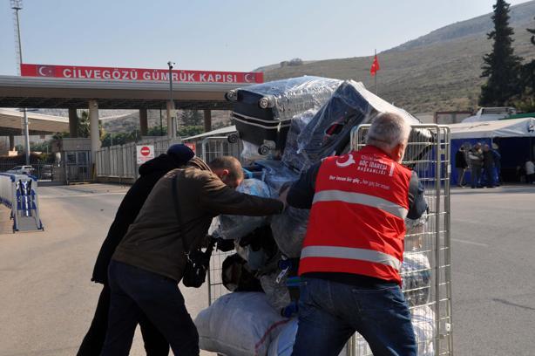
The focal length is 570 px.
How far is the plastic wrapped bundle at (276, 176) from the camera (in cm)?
381.2
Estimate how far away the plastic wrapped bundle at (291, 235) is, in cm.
343.8
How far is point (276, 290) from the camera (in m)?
3.80
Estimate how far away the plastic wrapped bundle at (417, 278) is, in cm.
349.8
